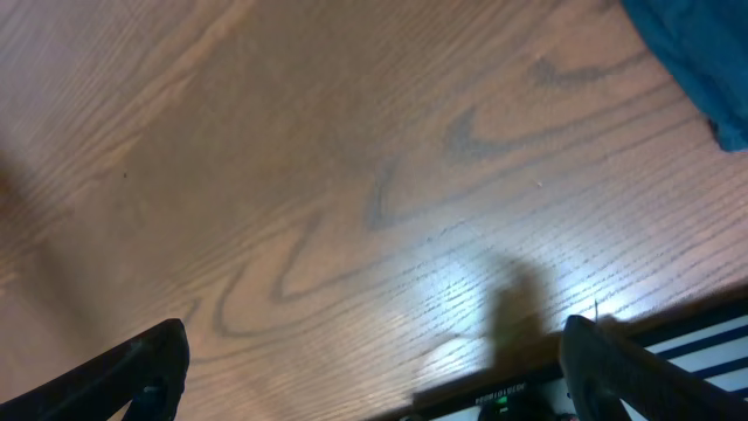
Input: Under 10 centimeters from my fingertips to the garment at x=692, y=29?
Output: No
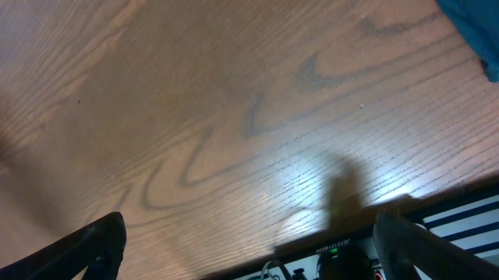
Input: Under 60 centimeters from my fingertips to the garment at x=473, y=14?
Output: Yes
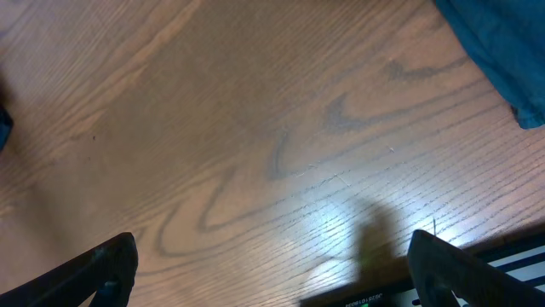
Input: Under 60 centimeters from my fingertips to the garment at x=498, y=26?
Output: Yes
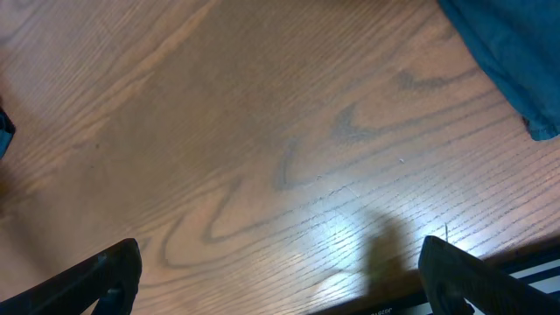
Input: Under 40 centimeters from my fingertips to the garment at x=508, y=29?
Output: Yes
